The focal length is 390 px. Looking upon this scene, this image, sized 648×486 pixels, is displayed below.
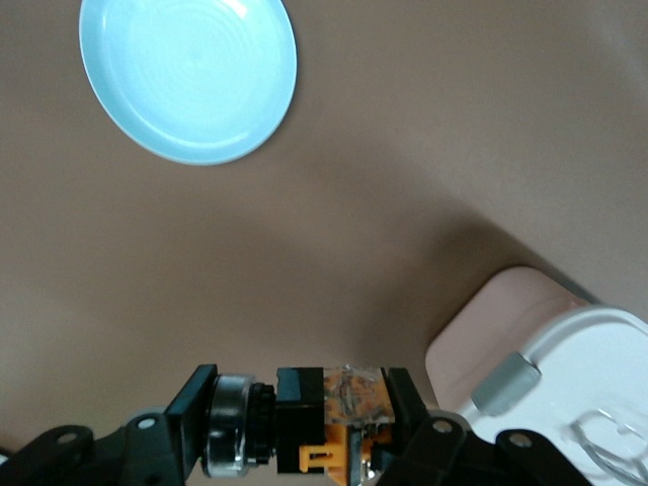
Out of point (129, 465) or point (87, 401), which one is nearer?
point (129, 465)

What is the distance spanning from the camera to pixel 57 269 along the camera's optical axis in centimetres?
43.2

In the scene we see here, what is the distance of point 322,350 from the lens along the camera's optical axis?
0.513 meters

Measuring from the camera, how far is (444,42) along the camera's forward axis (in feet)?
1.224

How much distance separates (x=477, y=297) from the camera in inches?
18.93

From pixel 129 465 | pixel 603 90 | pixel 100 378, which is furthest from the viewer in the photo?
pixel 100 378

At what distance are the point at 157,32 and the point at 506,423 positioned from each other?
19.26 inches

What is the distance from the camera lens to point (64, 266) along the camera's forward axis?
1.415 feet

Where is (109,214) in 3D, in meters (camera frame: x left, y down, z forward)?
(0.230, -0.035, 0.412)

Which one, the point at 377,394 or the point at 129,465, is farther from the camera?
the point at 377,394

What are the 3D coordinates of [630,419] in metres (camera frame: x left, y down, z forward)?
(-0.309, 0.176, 0.397)

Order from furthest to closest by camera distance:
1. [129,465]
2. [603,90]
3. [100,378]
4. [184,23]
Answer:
1. [100,378]
2. [603,90]
3. [184,23]
4. [129,465]

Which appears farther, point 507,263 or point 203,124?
point 507,263

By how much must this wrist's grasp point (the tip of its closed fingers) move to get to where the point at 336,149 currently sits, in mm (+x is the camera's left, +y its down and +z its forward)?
(-20, -164, 242)

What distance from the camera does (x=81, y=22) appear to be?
0.323 m

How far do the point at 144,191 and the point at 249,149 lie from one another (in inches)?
4.83

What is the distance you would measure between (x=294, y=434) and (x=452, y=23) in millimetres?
385

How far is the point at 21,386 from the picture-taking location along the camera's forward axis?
1.616 feet

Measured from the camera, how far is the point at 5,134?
14.60 inches

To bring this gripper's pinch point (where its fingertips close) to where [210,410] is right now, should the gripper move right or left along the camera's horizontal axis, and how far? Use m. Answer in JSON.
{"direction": "left", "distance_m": 0.030}

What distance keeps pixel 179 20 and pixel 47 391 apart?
47.5 centimetres

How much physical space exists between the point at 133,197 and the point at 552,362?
439mm

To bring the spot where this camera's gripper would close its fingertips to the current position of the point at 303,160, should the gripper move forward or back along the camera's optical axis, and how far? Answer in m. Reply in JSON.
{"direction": "forward", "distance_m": 0.244}

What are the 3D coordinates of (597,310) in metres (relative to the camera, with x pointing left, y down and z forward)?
(-0.240, 0.056, 0.344)

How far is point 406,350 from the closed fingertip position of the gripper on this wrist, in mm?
388

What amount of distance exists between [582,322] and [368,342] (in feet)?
0.820

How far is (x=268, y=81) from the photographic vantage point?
1.196ft
